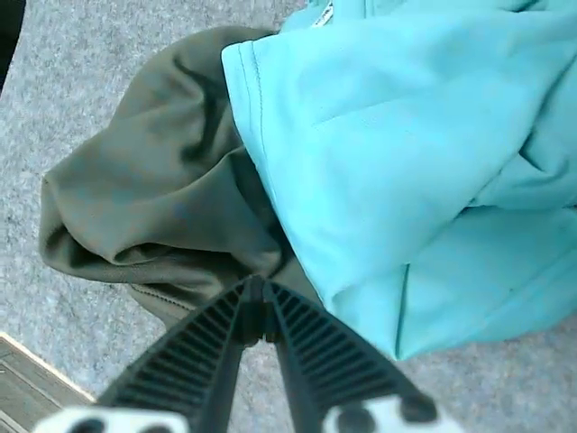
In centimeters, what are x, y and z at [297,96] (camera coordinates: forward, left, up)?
(19.1, -0.4, 5.7)

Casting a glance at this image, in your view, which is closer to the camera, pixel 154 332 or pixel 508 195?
pixel 508 195

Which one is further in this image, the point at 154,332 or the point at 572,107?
the point at 154,332

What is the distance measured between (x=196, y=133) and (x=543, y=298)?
189mm

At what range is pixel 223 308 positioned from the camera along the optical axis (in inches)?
4.44

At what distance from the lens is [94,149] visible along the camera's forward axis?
0.666 feet

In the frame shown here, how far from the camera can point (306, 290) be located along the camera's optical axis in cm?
22.7

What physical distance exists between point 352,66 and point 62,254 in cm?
15.7

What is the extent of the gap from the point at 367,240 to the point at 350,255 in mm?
11

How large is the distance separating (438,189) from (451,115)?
0.03 m

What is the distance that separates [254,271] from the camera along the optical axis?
220 millimetres

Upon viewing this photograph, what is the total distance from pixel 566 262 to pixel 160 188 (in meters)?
0.19

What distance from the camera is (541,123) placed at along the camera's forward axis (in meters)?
0.19

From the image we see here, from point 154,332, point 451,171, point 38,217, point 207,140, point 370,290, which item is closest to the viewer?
point 451,171

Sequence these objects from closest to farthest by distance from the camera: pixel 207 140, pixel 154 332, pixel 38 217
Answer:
pixel 207 140, pixel 154 332, pixel 38 217

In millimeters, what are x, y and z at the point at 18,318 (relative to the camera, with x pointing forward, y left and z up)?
(304, 201, -75)

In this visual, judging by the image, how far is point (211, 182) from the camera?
19.2 centimetres

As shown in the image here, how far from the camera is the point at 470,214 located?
0.20 m

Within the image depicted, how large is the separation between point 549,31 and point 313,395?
7.19 inches

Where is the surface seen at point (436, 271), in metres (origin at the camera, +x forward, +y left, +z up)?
(0.202, -0.074, -0.026)

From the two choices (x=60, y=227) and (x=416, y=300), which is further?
(x=416, y=300)

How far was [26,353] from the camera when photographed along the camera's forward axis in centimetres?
29.9

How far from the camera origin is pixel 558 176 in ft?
0.59
